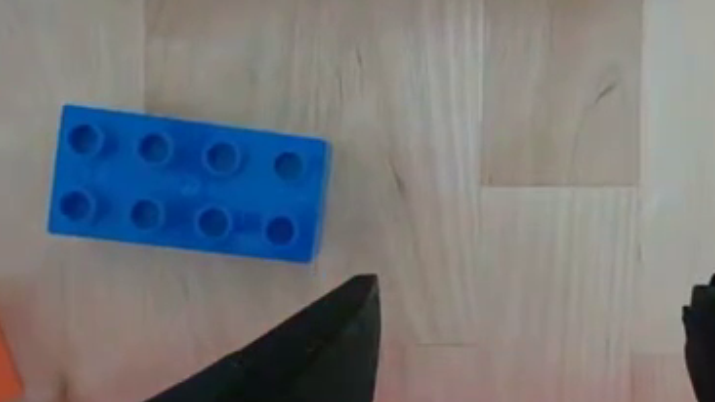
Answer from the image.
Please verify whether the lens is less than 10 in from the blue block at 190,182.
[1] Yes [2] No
[1]
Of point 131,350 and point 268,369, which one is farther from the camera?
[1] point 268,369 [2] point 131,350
[2]
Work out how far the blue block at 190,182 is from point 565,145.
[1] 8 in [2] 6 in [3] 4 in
[3]
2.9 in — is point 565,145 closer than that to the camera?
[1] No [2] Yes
[1]
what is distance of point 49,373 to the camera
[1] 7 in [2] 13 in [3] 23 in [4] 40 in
[1]
